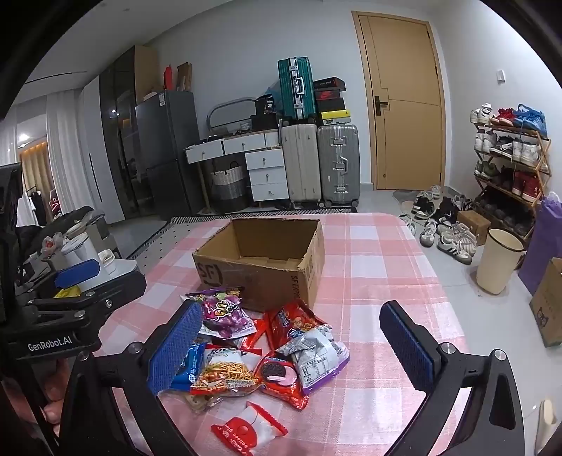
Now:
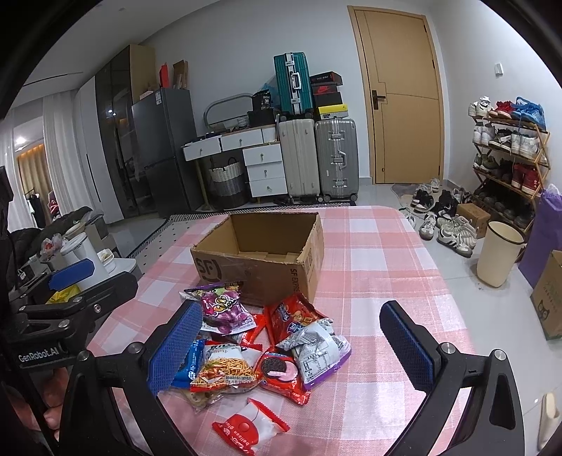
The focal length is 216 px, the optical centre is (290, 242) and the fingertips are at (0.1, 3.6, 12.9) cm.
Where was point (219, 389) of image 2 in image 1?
[219, 392]
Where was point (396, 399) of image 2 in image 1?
[392, 405]
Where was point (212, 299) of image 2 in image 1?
[213, 303]
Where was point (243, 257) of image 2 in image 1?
[245, 263]
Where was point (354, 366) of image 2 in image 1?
[352, 372]
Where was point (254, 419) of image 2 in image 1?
[253, 422]
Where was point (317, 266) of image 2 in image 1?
[318, 272]
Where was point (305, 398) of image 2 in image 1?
[303, 403]
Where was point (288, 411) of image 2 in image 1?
[287, 415]
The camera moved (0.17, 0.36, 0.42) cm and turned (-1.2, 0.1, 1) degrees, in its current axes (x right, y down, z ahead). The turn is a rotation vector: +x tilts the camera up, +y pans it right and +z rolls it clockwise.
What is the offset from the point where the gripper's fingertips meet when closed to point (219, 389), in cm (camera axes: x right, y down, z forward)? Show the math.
In image 1: (219, 392)
Lens distortion: too large to triangulate
Estimated depth ≈ 19.7 cm
Right of the camera ≈ -8.2 cm
Down from the camera ≈ 16.9 cm
Offset = (right, down, depth) − fingertips = (-8.2, 16.9, 19.7) − (0.1, 3.6, 12.9) = (-8.3, 13.3, 6.8) cm
If I closed now, would that point be between the fingertips? no
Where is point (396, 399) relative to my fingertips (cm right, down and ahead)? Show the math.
In image 1: (392, 405)
Lens distortion: too large to triangulate
Estimated depth ≈ 19.0 cm
Right of the camera ≈ 13.0 cm
Down from the camera ≈ 19.4 cm
Offset = (right, down, depth) − fingertips = (13.0, 19.4, 19.0) − (0.1, 3.6, 12.9) = (12.9, 15.8, 6.1) cm
If I closed now, would that point be between the fingertips? no
